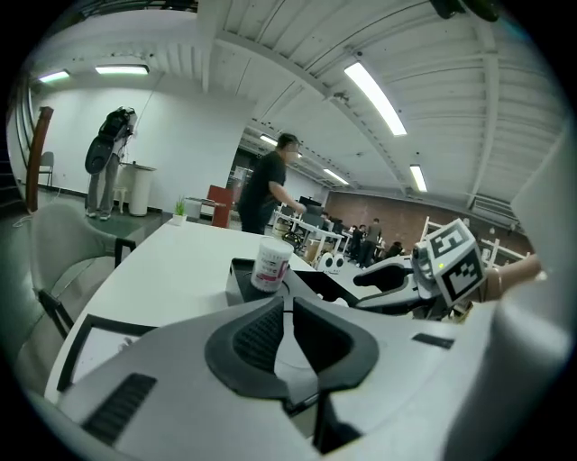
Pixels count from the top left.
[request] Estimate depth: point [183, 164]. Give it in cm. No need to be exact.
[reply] 202 cm
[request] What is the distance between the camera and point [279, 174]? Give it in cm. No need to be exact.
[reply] 106 cm
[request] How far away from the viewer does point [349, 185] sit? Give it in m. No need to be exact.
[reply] 4.91 m
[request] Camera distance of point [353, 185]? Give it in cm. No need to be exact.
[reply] 495 cm
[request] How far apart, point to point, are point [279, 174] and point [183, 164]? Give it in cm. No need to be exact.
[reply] 224 cm
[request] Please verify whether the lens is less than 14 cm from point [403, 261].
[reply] no
